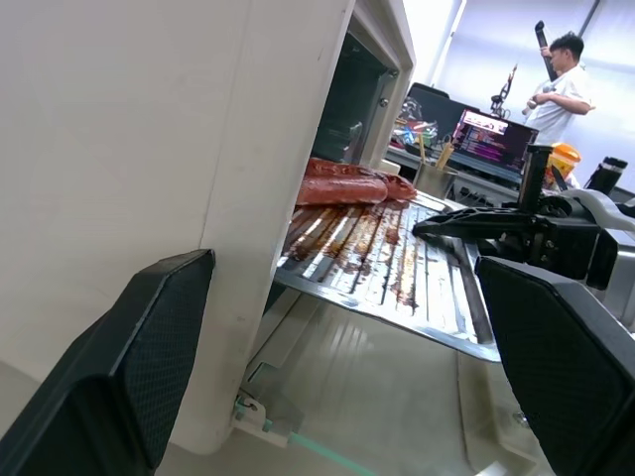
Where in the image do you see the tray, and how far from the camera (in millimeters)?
(397, 278), 217 millimeters

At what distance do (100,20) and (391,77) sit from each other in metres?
0.332

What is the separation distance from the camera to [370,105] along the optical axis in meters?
0.396

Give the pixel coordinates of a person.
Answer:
(560, 83)

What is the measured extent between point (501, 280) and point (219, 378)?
0.288ft

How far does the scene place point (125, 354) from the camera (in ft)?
0.198

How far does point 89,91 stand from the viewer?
10.5 cm

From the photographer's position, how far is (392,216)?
31.6 cm

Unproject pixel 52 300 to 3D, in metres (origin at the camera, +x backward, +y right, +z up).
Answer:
(-0.127, -0.086, -0.020)

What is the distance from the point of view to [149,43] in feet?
0.321

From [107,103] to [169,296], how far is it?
62 millimetres

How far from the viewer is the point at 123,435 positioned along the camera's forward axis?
0.207 feet

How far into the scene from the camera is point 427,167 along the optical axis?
0.830m

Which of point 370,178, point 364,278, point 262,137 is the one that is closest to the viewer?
point 262,137

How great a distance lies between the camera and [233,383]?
124 millimetres

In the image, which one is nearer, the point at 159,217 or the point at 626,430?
the point at 626,430

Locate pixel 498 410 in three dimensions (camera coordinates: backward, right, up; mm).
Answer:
(-266, 125, -117)

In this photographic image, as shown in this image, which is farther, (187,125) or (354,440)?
(354,440)

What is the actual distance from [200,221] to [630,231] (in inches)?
10.06
